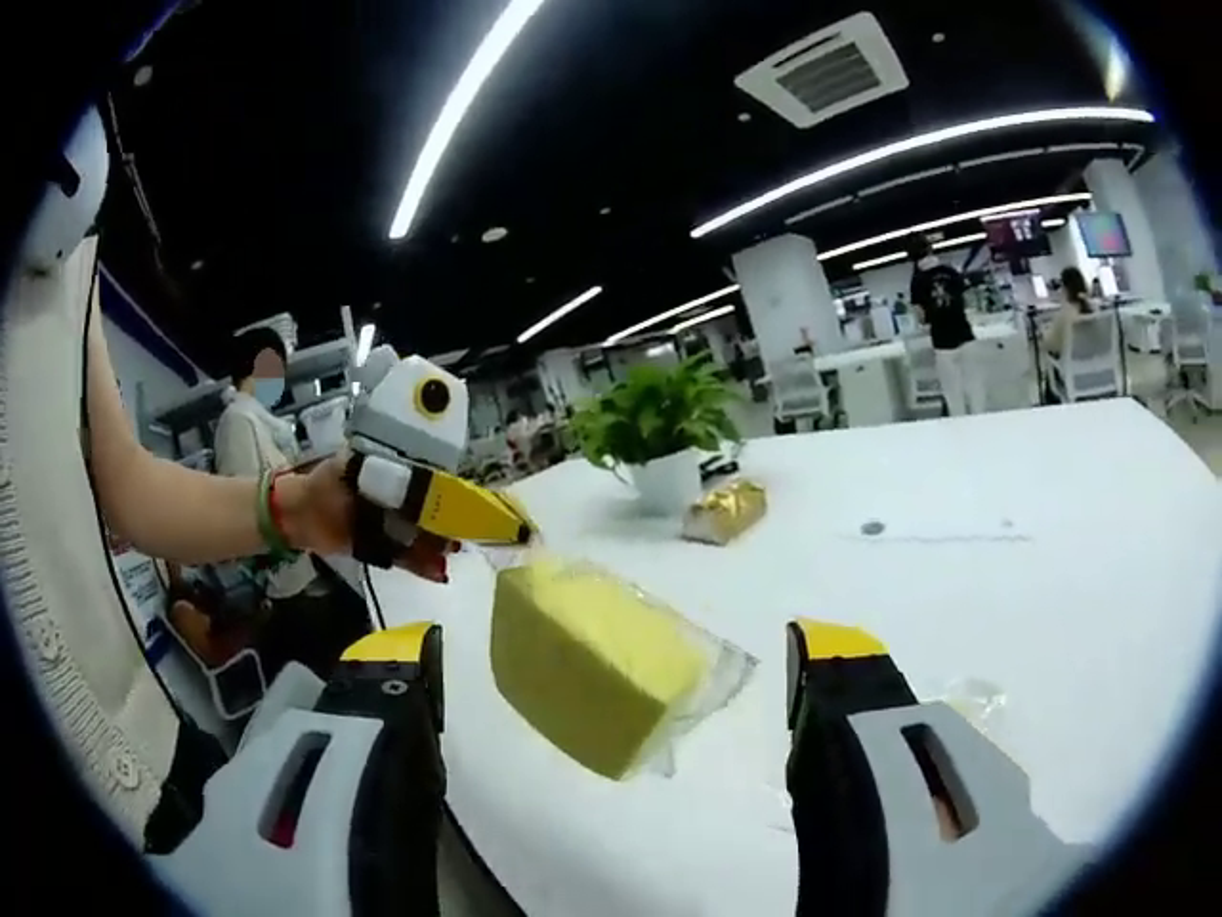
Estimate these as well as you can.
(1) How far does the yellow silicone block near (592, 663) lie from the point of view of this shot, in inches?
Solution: ~4.5 inches
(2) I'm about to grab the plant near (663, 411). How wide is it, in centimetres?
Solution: ~18.3 centimetres
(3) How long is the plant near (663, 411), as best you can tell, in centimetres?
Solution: ~35.6 centimetres
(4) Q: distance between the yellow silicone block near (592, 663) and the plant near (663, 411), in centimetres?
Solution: ~69.6 centimetres
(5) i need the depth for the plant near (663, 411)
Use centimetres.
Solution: ~78.6 centimetres
